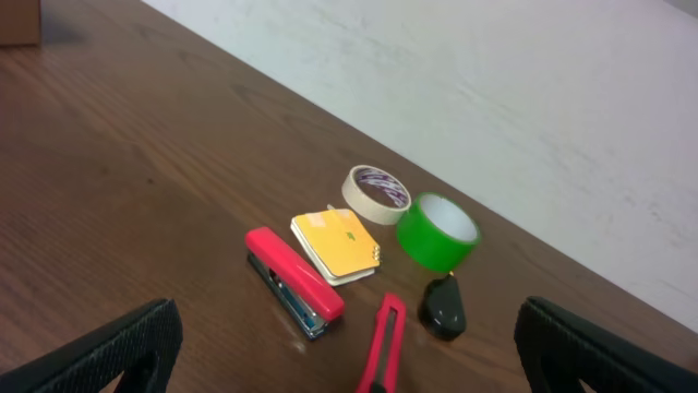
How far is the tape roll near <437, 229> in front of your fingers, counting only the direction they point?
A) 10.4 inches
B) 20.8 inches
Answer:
A
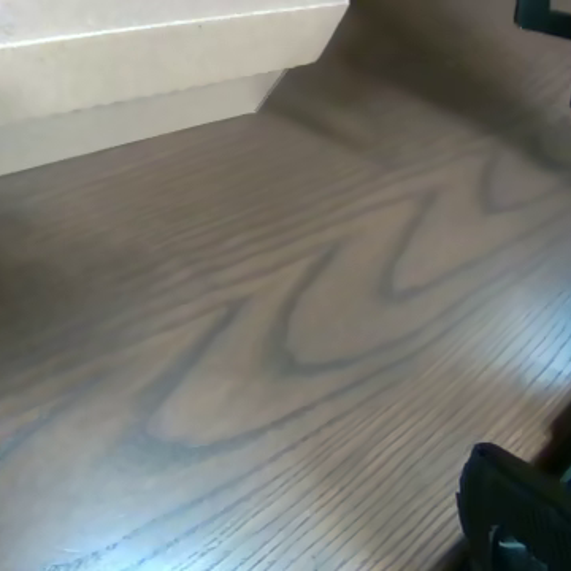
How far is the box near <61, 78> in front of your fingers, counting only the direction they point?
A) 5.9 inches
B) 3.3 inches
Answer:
A
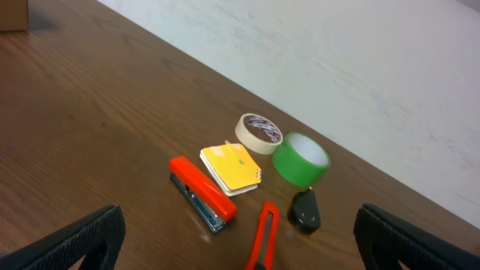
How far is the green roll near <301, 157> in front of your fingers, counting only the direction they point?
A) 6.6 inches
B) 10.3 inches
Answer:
B
